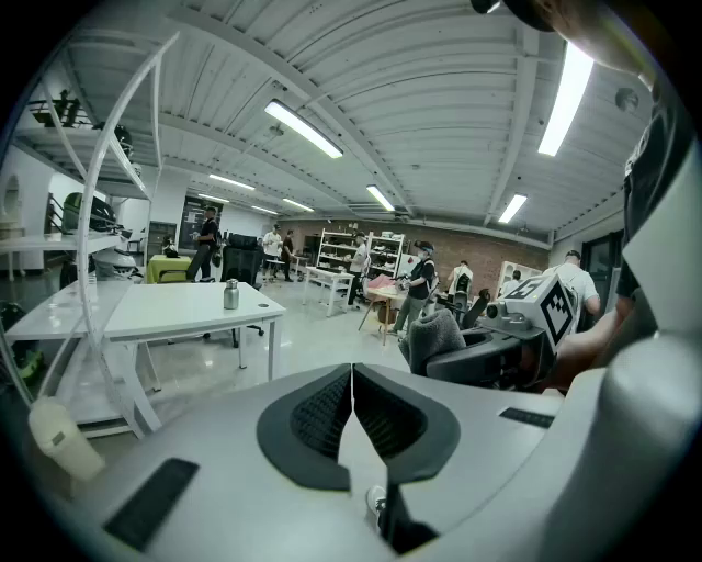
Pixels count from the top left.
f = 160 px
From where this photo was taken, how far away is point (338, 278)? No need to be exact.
about 2.9m
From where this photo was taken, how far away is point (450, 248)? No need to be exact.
about 4.2m
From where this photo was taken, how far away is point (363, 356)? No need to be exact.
about 2.0m
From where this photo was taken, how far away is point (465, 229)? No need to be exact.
about 3.8m
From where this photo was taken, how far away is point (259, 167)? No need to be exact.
about 3.3m
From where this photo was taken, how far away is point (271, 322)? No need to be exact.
about 0.9m
